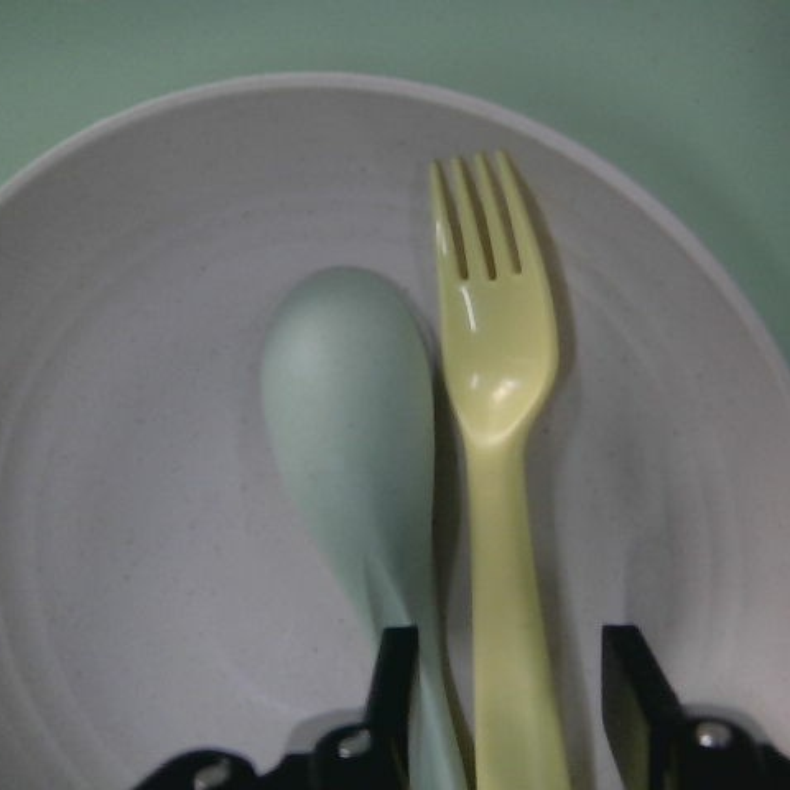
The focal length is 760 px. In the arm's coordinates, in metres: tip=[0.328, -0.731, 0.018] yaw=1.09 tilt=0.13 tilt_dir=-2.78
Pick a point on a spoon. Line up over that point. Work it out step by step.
Spoon: at (348, 410)
Going straight down, the gripper lands at: (509, 671)
Offset right in the image ≈ -0.031 m
Offset up in the image ≈ 0.056 m
Image right, in the arm's axes = (cos(yaw), sin(yaw)) = (cos(1.09), sin(1.09)) = (0.462, 0.887)
Image up, in the arm's axes = (-sin(yaw), cos(yaw)) = (-0.887, 0.462)
Move = offset right · image right + offset up · image up = -0.031 · (0.462, 0.887) + 0.056 · (-0.887, 0.462) = (-0.064, -0.002) m
New position = tip + move = (0.328, -0.731) + (-0.064, -0.002) = (0.264, -0.733) m
Distance to move = √((-0.064)² + (-0.002)²) = 0.064 m
Lined up before the move (within 0.02 m)? 0.064 ≥ 0.02, so no
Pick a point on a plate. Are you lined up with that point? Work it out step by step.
Plate: at (132, 604)
Going straight down, the gripper lands at: (509, 671)
Offset right in the image ≈ -0.087 m
Offset up in the image ≈ 0.011 m
Image right, in the arm's axes = (cos(yaw), sin(yaw)) = (cos(1.09), sin(1.09)) = (0.462, 0.887)
Image up, in the arm's axes = (-sin(yaw), cos(yaw)) = (-0.887, 0.462)
Move = offset right · image right + offset up · image up = -0.087 · (0.462, 0.887) + 0.011 · (-0.887, 0.462) = (-0.050, -0.072) m
New position = tip + move = (0.328, -0.731) + (-0.050, -0.072) = (0.278, -0.803) m
Distance to move = √((-0.050)² + (-0.072)²) = 0.088 m
Lined up (within 0.02 m)? 0.088 ≥ 0.02, so no
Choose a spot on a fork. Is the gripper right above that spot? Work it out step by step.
Fork: at (494, 295)
Going straight down, the gripper lands at: (509, 671)
Offset right in the image ≈ -0.001 m
Offset up in the image ≈ 0.078 m
Image right, in the arm's axes = (cos(yaw), sin(yaw)) = (cos(1.09), sin(1.09)) = (0.462, 0.887)
Image up, in the arm's axes = (-sin(yaw), cos(yaw)) = (-0.887, 0.462)
Move = offset right · image right + offset up · image up = -0.001 · (0.462, 0.887) + 0.078 · (-0.887, 0.462) = (-0.070, 0.035) m
New position = tip + move = (0.328, -0.731) + (-0.070, 0.035) = (0.258, -0.696) m
Distance to move = √((-0.070)² + 0.035²) = 0.078 m
Lined up (within 0.02 m)? 0.078 ≥ 0.02, so no
